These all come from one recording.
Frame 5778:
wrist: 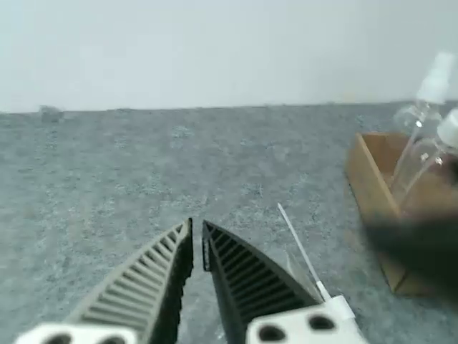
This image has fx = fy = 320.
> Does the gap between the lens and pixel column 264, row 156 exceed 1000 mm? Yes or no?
No
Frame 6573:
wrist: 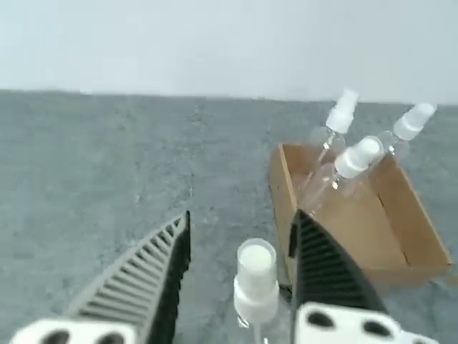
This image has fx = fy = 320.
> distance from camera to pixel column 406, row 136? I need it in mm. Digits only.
345
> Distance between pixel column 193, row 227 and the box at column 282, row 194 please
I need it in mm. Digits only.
97
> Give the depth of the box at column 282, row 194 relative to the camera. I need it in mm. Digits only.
331
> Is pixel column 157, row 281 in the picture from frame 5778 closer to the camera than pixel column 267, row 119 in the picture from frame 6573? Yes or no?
Yes
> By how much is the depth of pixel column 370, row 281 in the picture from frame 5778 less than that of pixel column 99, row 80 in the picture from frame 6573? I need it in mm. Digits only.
95
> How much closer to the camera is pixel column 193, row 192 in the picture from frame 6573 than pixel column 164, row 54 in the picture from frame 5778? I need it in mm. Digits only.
176
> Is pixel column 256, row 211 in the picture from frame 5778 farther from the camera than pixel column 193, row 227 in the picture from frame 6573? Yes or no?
Yes
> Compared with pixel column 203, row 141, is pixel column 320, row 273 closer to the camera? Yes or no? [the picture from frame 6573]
Yes
